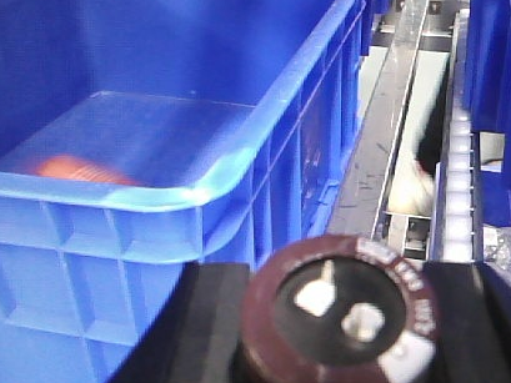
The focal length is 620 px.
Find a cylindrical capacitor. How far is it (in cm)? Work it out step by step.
Pixel: (339, 331)
Endpoints: (244, 347), (434, 347)
Span in the image = 434 - 244 = 190 px
Actual span: about 2.5 cm
Distance from the camera = focal length * actual span / span in the image = 620 * 2.5 / 190 = 8.2 cm
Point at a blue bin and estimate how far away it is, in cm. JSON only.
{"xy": [194, 75], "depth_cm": 65.9}
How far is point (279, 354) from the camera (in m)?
0.080
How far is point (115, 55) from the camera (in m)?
0.662
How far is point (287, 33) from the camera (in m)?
0.615
